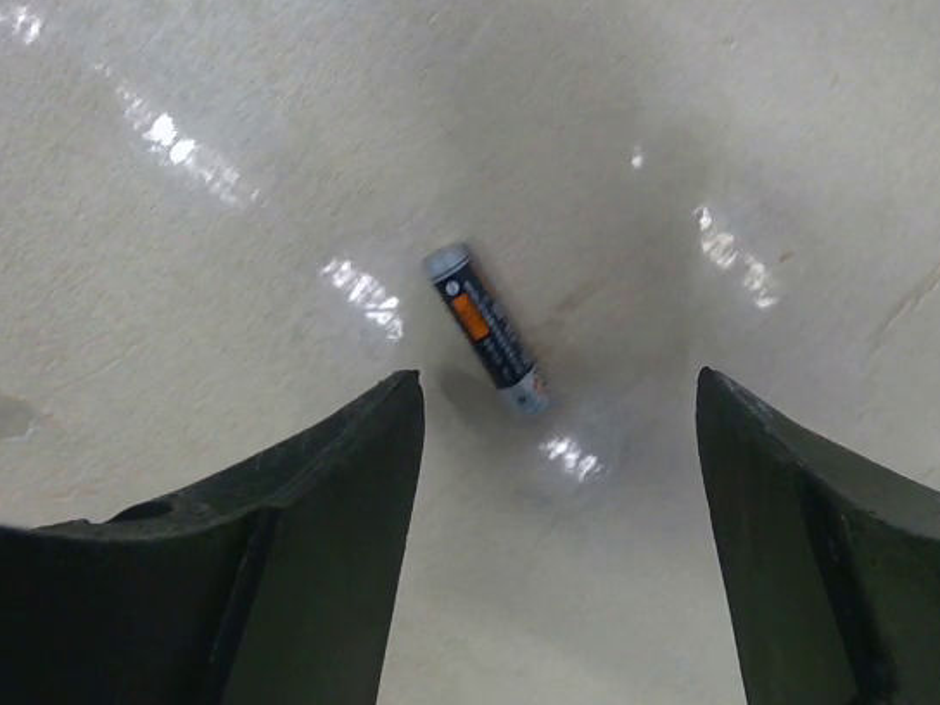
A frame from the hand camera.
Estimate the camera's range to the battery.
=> Around 15.0 cm.
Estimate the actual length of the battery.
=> Around 4.4 cm.
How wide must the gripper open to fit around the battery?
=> Around 1.0 cm.
